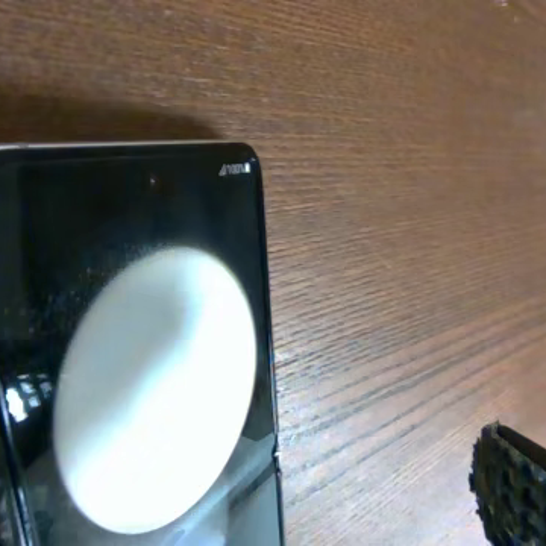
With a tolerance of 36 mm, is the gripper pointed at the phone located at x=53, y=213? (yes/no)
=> No
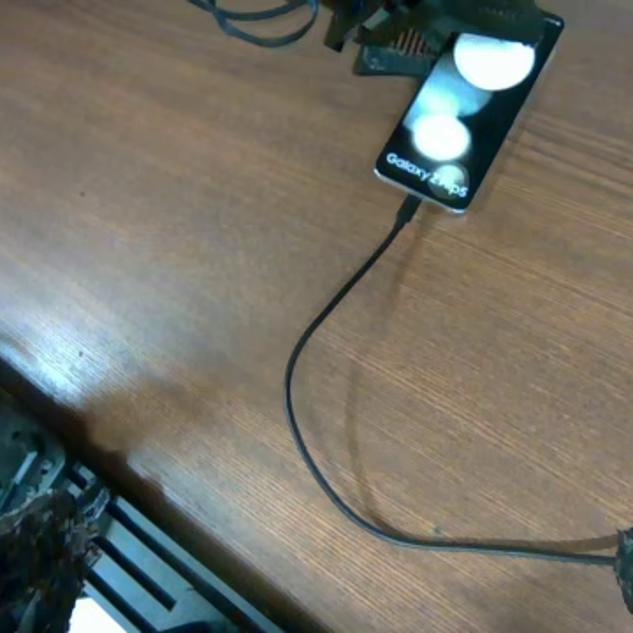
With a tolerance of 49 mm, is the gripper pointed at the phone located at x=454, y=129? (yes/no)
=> No
